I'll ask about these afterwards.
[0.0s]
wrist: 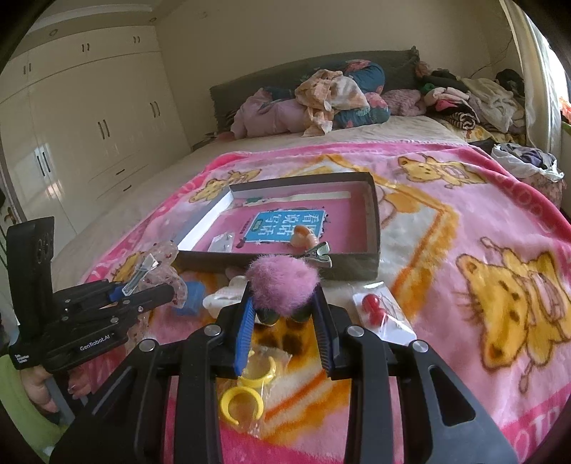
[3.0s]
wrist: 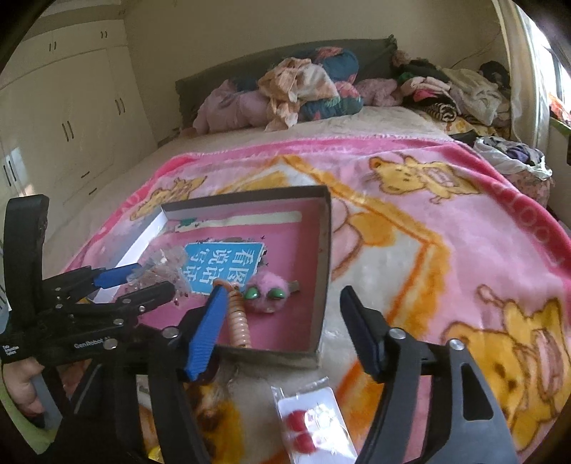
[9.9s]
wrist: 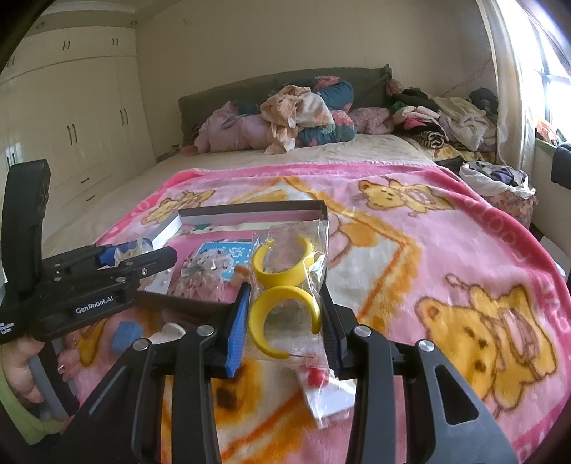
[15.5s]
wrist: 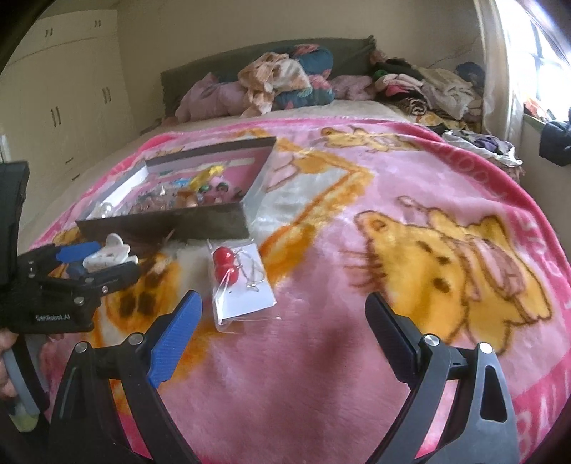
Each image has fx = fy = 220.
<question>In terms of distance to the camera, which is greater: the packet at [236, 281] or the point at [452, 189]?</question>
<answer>The point at [452, 189].</answer>
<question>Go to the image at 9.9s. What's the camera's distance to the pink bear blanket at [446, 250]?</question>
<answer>About 25.7 cm.</answer>
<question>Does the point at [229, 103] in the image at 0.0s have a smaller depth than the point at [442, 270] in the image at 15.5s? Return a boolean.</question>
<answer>False</answer>
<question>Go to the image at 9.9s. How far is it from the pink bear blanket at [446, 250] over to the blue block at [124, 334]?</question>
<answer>About 43.3 cm.</answer>
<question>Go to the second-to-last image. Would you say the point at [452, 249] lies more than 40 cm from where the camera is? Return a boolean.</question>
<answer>False</answer>
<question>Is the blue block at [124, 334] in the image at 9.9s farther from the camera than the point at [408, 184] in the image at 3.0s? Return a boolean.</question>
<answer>False</answer>
